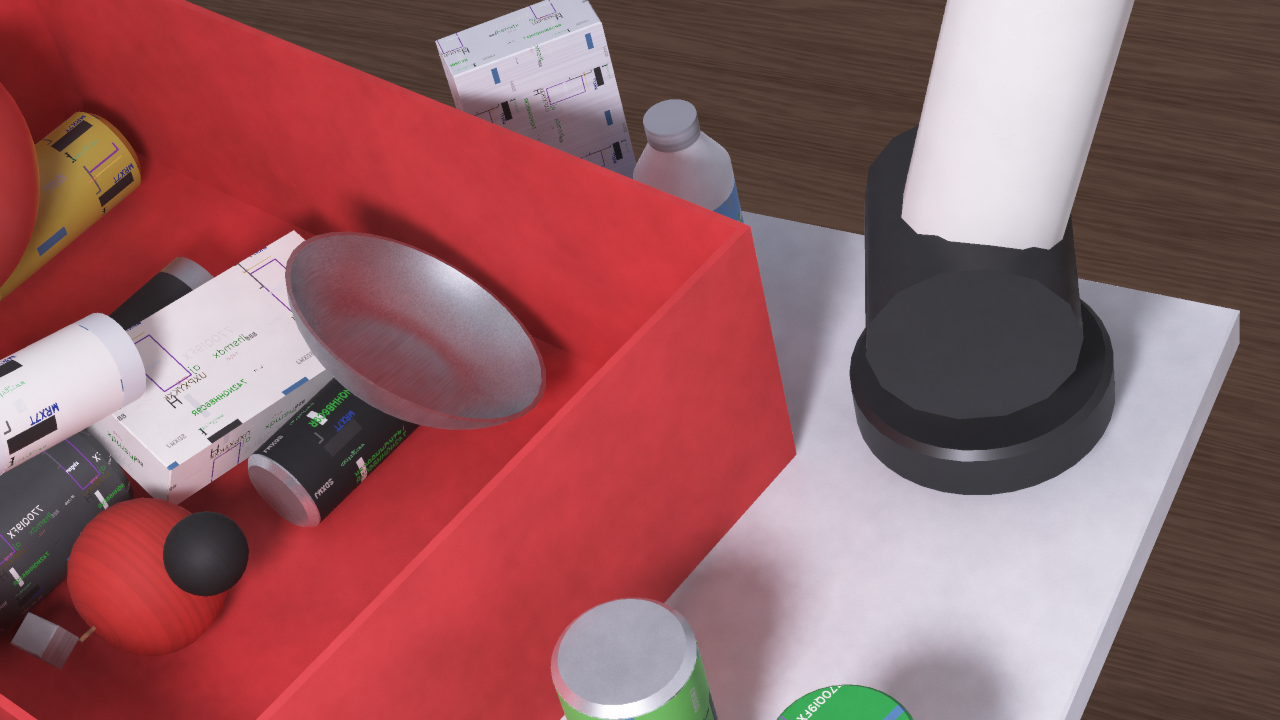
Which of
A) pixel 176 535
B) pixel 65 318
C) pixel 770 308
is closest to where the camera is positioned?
pixel 176 535

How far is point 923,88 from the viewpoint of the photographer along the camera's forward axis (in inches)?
109.48

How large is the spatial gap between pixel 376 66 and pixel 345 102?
1.792 m

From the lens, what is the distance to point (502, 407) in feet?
3.946

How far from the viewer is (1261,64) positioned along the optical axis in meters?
2.695

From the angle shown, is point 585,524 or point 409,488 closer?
point 585,524

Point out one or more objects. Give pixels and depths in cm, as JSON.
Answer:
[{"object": "block", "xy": [44, 640], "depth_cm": 113.4}, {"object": "ball", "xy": [205, 553], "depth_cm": 110.4}]

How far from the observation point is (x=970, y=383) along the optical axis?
1.116 m

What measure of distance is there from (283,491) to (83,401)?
121 mm

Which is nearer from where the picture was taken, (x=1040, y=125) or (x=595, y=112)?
(x=1040, y=125)

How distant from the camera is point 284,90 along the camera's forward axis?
4.270 ft

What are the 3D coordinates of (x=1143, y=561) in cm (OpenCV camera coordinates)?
(25.9, 10.4, 114.1)

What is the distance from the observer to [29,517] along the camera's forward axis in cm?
118.3

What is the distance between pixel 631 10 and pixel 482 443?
1832 millimetres

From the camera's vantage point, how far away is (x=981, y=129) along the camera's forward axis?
3.359 ft

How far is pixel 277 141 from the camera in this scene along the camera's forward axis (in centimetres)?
135.2

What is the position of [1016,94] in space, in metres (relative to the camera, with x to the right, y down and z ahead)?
(0.170, -0.120, 1.004)

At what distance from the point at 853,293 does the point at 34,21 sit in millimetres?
575
